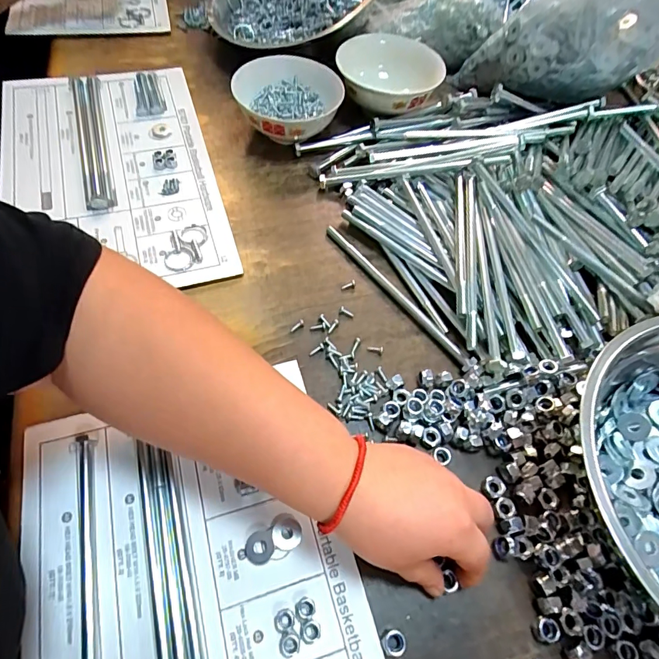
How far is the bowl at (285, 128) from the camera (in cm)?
54.4
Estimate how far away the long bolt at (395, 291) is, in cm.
44.4
